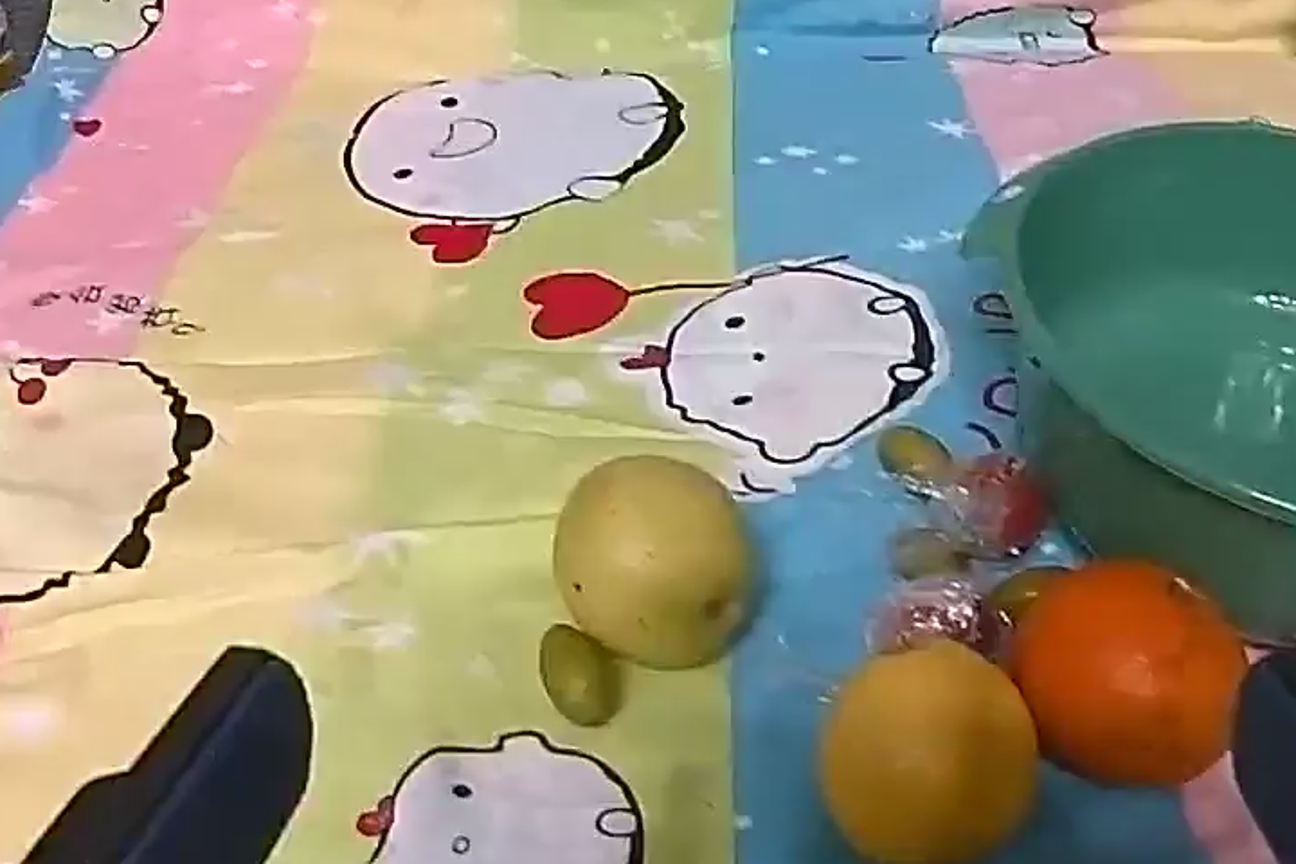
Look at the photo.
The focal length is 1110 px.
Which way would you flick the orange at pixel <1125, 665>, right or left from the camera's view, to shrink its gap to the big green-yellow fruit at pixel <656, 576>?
left
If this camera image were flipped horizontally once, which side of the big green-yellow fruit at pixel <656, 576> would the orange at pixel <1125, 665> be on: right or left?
left
